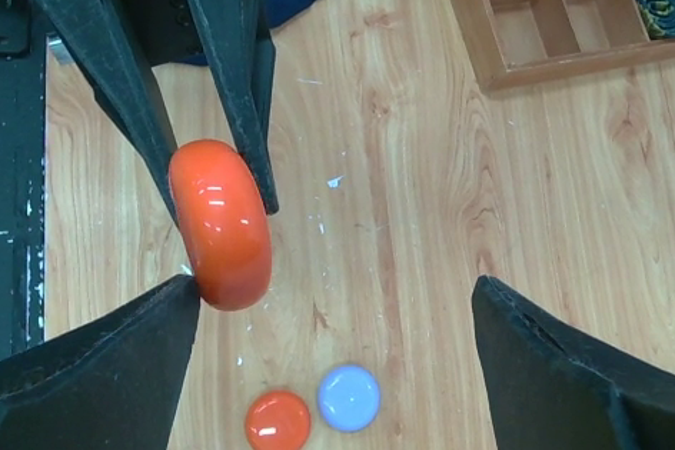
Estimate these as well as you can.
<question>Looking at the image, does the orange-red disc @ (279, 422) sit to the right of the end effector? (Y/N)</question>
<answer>N.</answer>
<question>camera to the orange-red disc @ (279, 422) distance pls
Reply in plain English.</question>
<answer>Measured from the camera, the orange-red disc @ (279, 422) is 412 mm away.</answer>
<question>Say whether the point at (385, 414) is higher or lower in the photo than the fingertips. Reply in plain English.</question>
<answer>In the photo, the point at (385, 414) appears lower than the fingertips.</answer>
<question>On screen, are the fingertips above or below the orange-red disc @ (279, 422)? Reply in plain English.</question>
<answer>The fingertips appear above the orange-red disc @ (279, 422) in the image.</answer>
